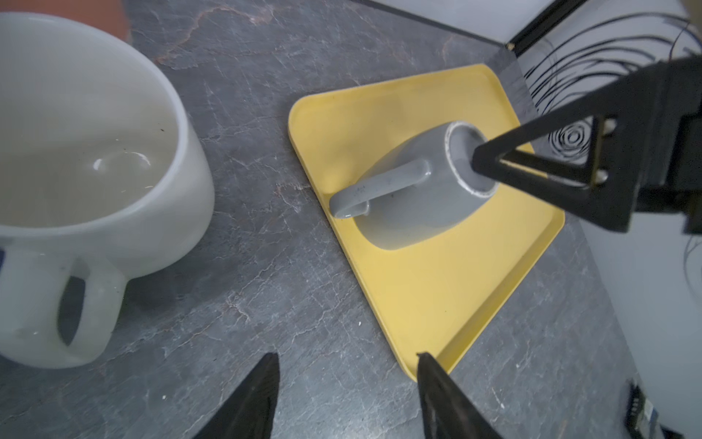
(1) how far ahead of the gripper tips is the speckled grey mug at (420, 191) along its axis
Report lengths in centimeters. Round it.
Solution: approximately 10 centimeters
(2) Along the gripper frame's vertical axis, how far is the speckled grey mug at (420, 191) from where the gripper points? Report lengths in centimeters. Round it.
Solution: 3 centimeters up
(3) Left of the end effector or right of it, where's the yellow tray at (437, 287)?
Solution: right
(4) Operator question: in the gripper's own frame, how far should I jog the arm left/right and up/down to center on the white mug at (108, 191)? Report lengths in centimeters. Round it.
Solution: 15 centimeters left, then 3 centimeters up
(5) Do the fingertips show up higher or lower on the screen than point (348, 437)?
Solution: higher
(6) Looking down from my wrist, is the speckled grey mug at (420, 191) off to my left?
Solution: no
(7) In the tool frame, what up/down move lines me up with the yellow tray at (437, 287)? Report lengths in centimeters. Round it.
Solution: 8 centimeters down
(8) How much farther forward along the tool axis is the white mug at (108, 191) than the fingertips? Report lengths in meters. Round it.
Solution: approximately 0.09 meters
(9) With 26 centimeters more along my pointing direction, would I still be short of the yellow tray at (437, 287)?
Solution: no
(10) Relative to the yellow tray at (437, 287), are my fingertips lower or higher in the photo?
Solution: lower
